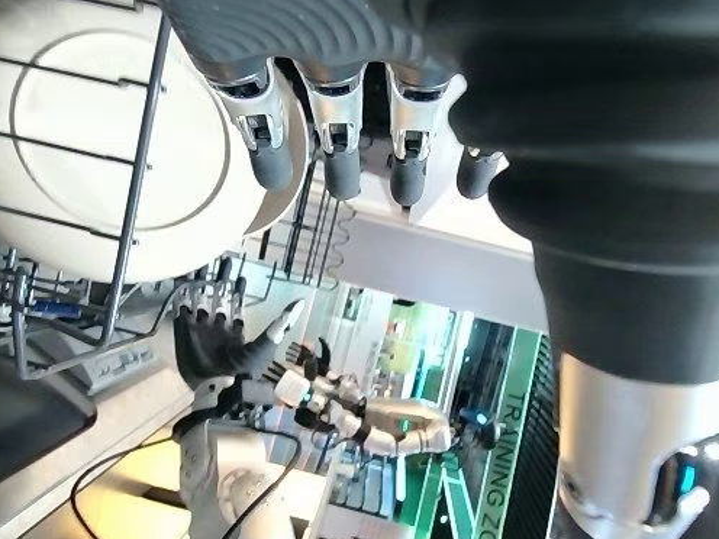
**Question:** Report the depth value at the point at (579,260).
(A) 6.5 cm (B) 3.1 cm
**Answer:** (A)

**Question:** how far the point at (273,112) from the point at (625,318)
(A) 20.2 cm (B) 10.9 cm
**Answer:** (B)

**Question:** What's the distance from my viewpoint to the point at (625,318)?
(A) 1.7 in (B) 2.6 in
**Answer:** (B)

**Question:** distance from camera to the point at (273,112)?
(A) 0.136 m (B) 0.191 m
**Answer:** (A)

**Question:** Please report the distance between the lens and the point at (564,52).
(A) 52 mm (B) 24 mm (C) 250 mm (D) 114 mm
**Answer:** (A)

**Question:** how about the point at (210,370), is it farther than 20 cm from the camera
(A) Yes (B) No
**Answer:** (A)

